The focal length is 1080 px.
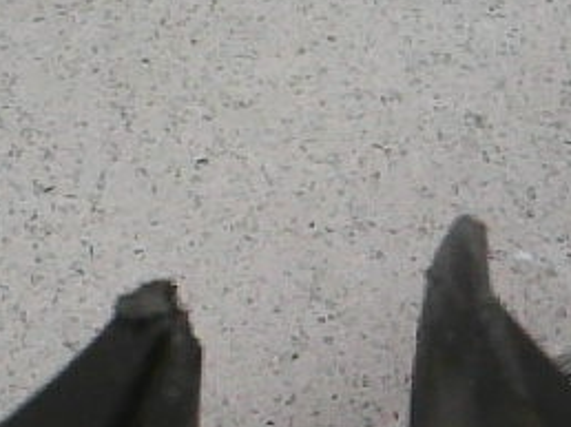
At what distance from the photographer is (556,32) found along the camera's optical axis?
14.18 inches

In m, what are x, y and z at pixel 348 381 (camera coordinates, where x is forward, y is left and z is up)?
(0.311, -0.018, -0.047)

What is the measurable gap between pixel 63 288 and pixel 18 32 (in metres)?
0.090

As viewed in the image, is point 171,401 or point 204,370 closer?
point 171,401

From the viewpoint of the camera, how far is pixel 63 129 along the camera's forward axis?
1.115 feet

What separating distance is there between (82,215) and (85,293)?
24 mm

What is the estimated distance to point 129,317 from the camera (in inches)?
4.41

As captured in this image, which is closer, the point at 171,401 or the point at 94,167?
the point at 171,401

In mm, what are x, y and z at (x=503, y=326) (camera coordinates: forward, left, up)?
(108, -21, -11)

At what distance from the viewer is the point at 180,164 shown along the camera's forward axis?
336 mm

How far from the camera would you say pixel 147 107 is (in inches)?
13.53

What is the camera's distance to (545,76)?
35.3 cm

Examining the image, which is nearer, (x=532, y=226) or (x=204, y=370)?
(x=204, y=370)

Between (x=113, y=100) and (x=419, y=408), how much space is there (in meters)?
0.231

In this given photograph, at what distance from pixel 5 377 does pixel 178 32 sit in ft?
0.399

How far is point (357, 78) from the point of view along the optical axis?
351 millimetres

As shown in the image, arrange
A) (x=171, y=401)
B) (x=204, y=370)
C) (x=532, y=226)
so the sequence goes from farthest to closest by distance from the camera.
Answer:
(x=532, y=226)
(x=204, y=370)
(x=171, y=401)

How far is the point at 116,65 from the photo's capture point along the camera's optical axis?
1.147ft

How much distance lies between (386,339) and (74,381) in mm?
226

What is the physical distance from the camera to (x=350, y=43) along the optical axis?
0.356 metres

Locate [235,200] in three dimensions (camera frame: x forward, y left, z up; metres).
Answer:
(0.332, 0.015, 0.004)

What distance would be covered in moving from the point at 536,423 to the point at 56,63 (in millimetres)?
283

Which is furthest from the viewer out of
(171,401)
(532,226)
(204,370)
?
(532,226)
